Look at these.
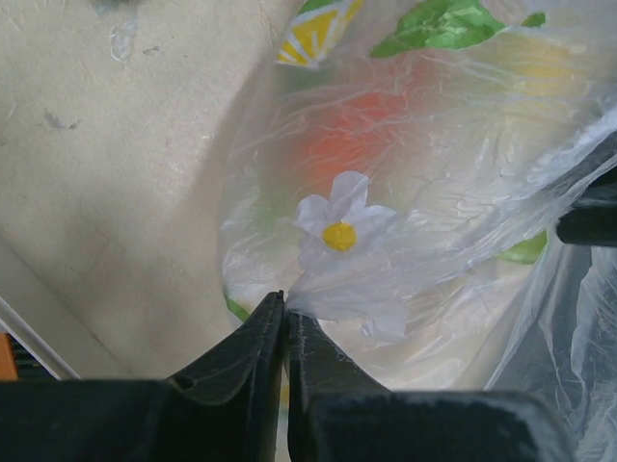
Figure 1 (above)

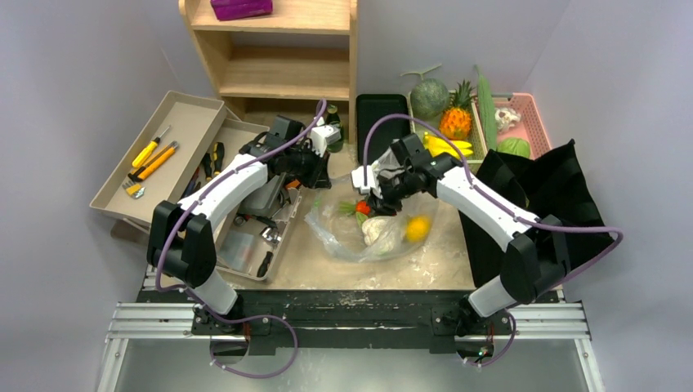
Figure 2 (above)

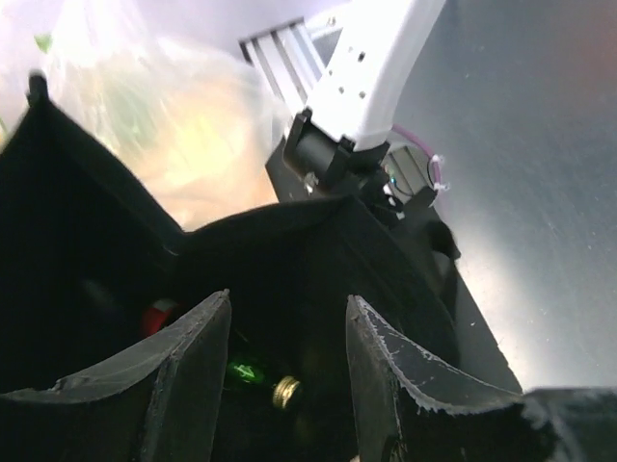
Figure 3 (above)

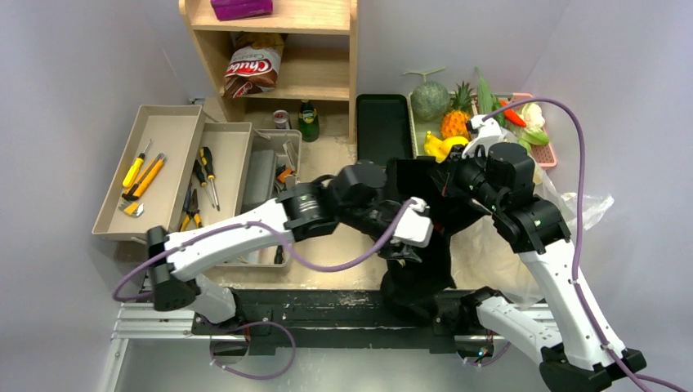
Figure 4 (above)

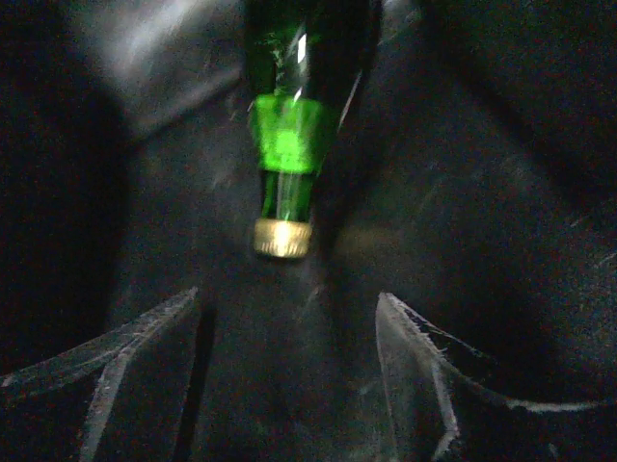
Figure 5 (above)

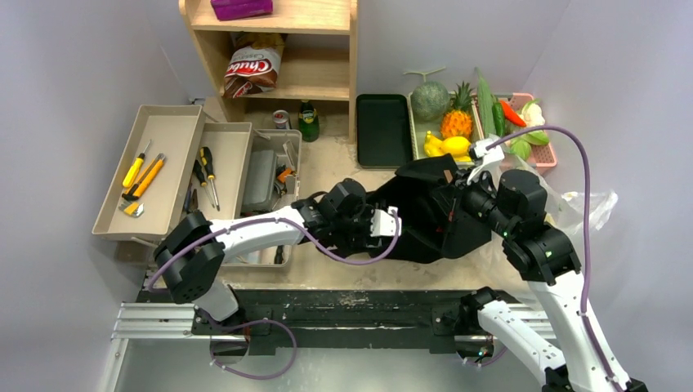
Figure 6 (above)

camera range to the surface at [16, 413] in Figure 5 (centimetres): 5.3
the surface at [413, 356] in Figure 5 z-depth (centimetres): 9.8
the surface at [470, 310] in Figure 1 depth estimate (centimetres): 30.3
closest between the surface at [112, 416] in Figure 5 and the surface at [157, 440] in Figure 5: surface at [112, 416] in Figure 5
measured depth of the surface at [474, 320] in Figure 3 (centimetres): 41.9
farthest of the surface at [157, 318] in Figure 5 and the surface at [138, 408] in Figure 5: surface at [157, 318] in Figure 5
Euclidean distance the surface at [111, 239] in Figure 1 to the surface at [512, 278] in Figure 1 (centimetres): 27.1
